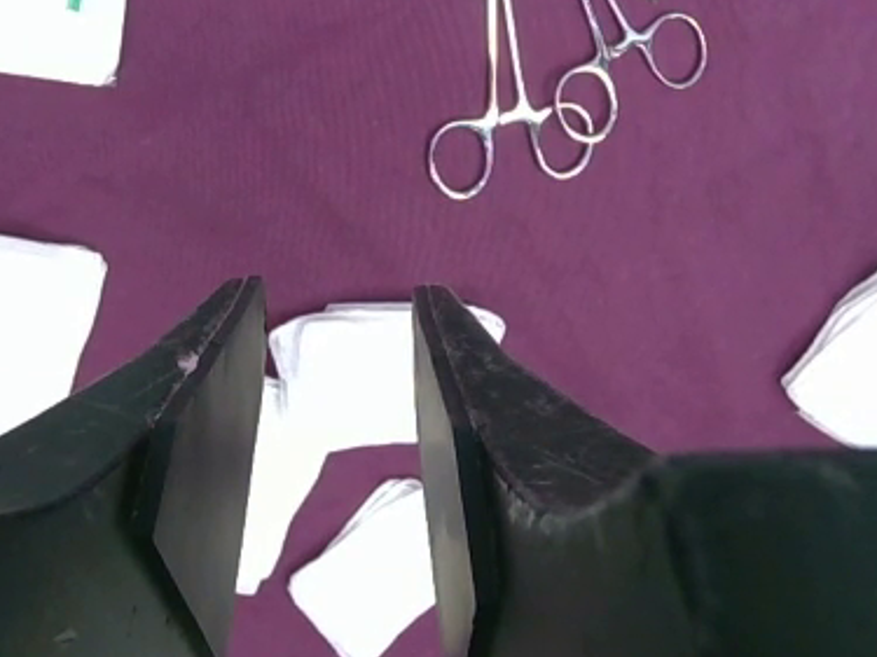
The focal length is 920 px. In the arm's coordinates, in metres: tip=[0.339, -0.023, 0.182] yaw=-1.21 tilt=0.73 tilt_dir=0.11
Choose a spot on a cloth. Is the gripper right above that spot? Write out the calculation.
Cloth: pixel (3, 307)
Where the gripper would land: (248, 157)
Error right in the image ~ -0.081 m
Error up in the image ~ -0.045 m
Image right, in the arm's axes = (cos(yaw), sin(yaw)) = (cos(-1.21), sin(-1.21)) = (0.353, -0.936)
Image up, in the arm's axes = (-sin(yaw), cos(yaw)) = (0.936, 0.353)
Move = error right * image right + error up * image up = -0.081 * (0.353, -0.936) + (-0.045) * (0.936, 0.353) = (-0.071, 0.060) m
Target = tip + move = (0.339, -0.023) + (-0.071, 0.060) = (0.268, 0.037) m
Distance to move = sqrt((-0.071)**2 + 0.060**2) = 0.093 m
Lined up (within 0.02 m)? 0.093 >= 0.02, so no
